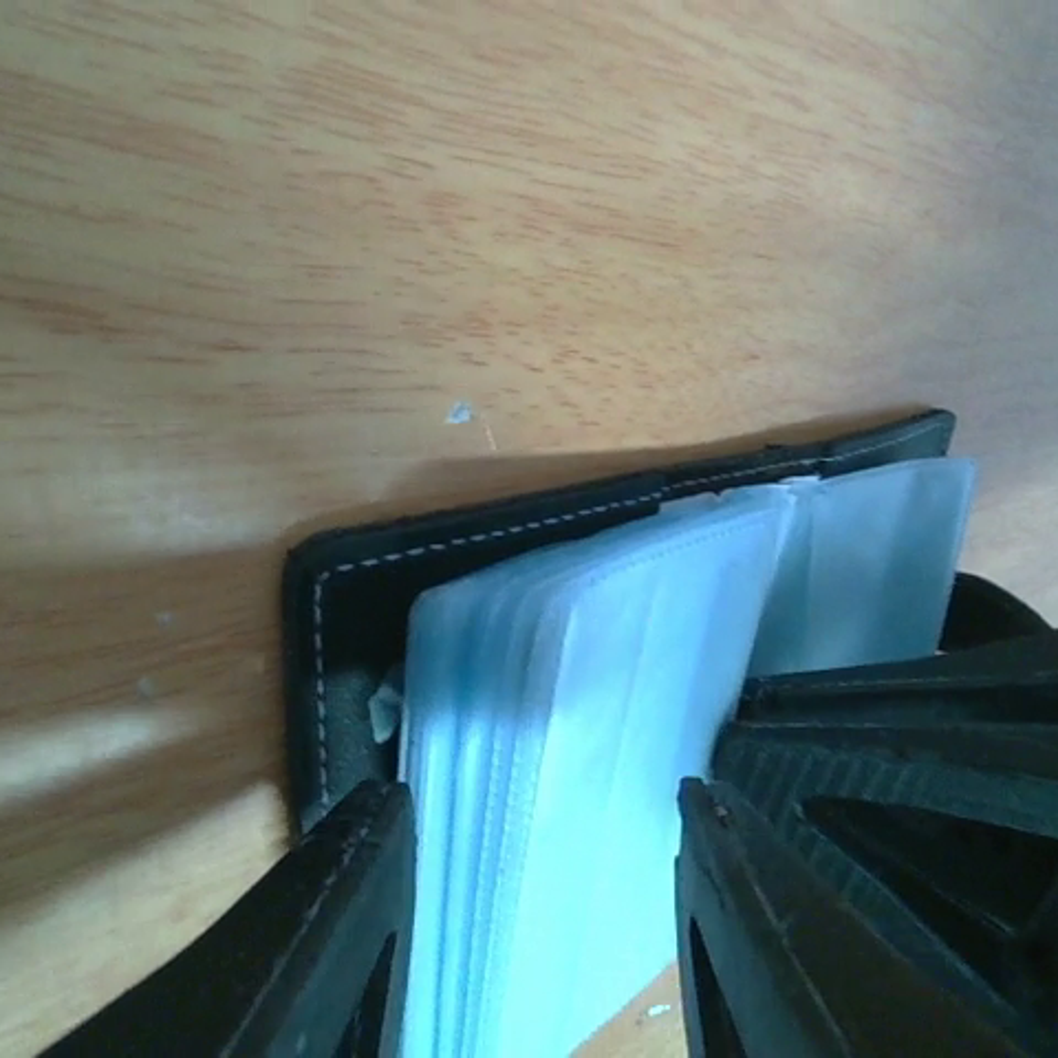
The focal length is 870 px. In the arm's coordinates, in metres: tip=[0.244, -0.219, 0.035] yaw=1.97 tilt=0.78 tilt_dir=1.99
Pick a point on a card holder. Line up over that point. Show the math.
Card holder: at (353, 583)
Spot straight below the gripper: (495, 789)
Offset right in the picture ~ -0.009 m
Offset up in the picture ~ 0.025 m
Picture right, in the arm's axes = (cos(yaw), sin(yaw)) = (cos(1.97), sin(1.97)) = (-0.389, 0.921)
Picture up, in the arm's axes = (-sin(yaw), cos(yaw)) = (-0.921, -0.389)
Move = offset right * picture right + offset up * picture up = -0.009 * (-0.389, 0.921) + 0.025 * (-0.921, -0.389) = (-0.020, -0.018) m
Goal = tip + move = (0.244, -0.219) + (-0.020, -0.018) = (0.224, -0.237) m
Distance to move = sqrt((-0.020)**2 + (-0.018)**2) = 0.027 m
Lined up before the move (within 0.02 m)? 0.027 >= 0.02, so no
